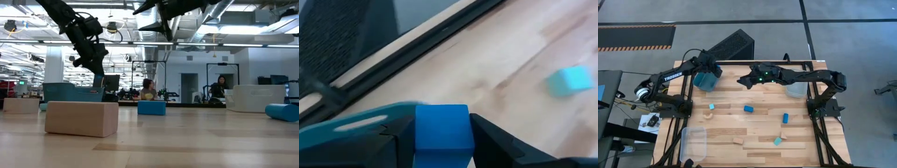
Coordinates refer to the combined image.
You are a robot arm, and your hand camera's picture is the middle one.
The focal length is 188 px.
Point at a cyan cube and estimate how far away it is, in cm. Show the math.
Pixel: (568, 80)
Edges: (565, 68), (573, 93)
Apparent span = sqrt((573 - 565)^2 + (93 - 68)^2) = 26 px
True span ≈ 3.4 cm
Depth = focal length * true span / apparent span = 188 * 3.4 / 26 = 24.6 cm
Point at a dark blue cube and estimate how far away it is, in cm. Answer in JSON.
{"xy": [442, 136], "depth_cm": 9.5}
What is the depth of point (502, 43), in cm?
27.6
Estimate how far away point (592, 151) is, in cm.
22.7
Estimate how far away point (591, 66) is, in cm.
26.8
